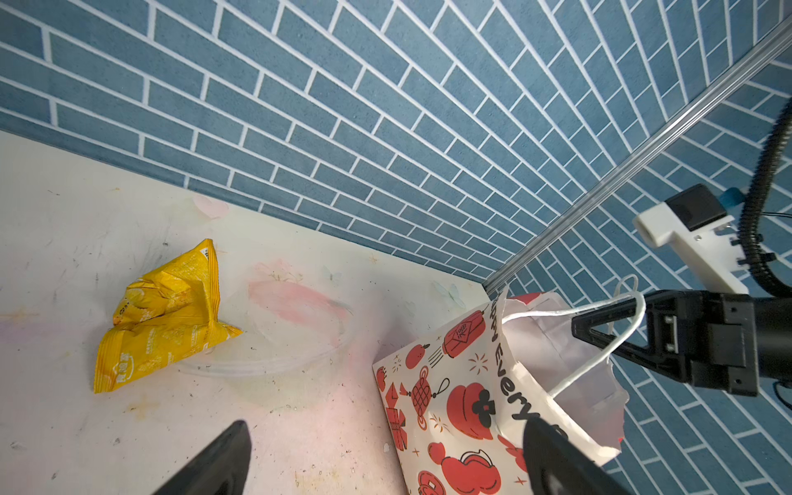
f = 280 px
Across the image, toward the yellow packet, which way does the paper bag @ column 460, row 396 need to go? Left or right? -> left
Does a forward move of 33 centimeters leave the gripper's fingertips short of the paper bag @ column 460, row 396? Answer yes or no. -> No
